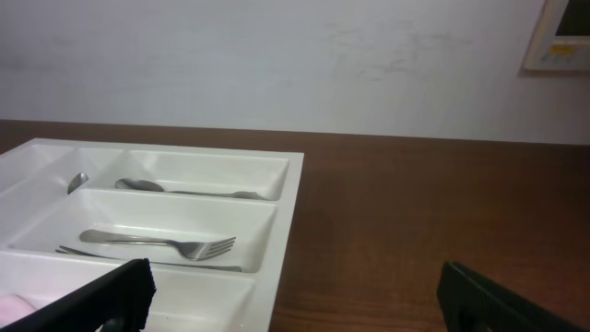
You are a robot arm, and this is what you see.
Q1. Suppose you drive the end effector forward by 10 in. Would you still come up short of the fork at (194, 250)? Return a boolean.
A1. False

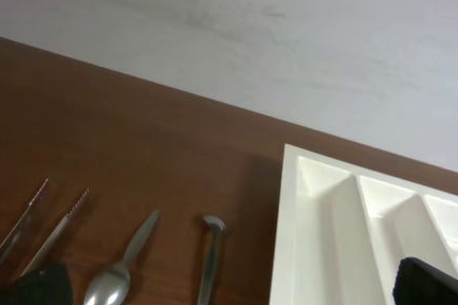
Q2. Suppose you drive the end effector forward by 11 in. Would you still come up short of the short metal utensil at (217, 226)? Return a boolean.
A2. False

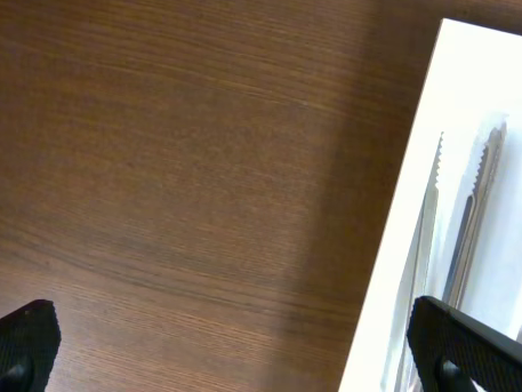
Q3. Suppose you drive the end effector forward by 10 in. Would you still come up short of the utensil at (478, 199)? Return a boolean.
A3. False

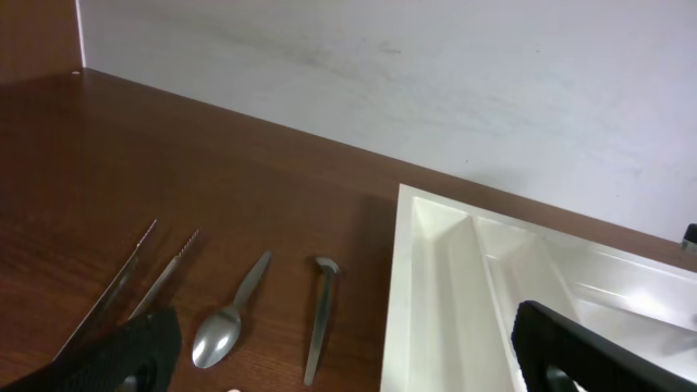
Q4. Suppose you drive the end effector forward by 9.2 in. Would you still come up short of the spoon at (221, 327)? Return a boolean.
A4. False

